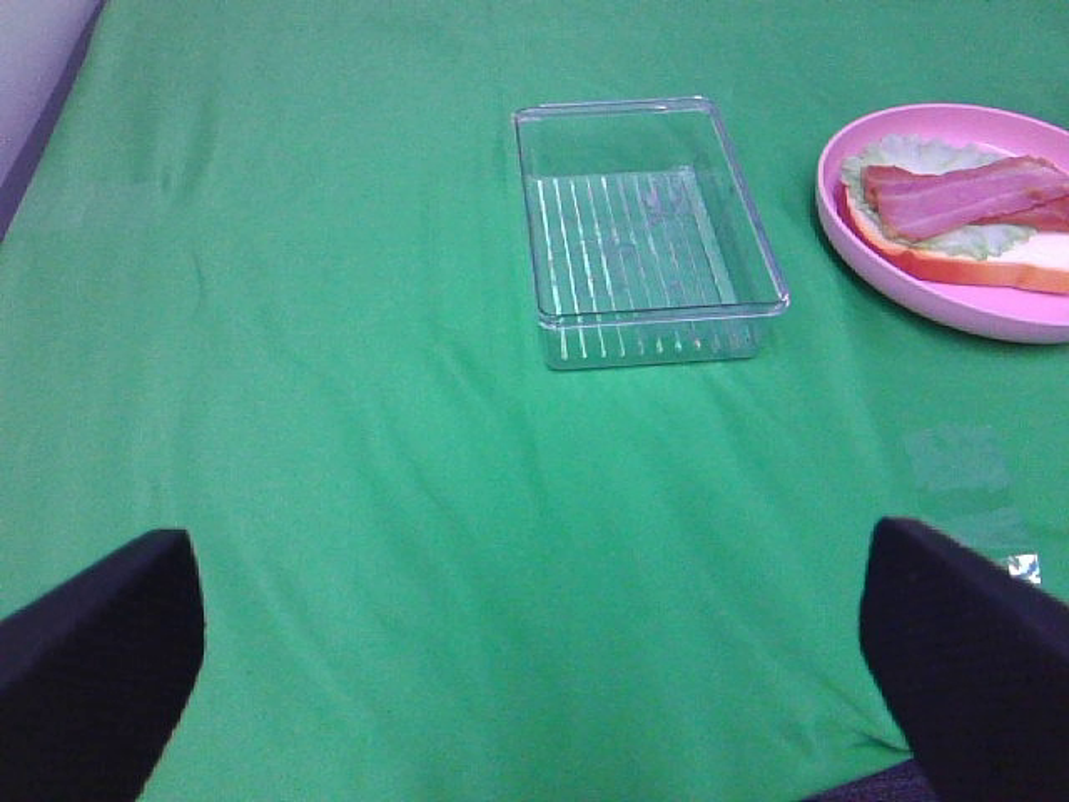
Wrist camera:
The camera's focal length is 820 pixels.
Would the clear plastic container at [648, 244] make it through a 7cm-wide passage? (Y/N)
N
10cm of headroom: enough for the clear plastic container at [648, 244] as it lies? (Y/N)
Y
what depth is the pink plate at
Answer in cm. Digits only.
45.0
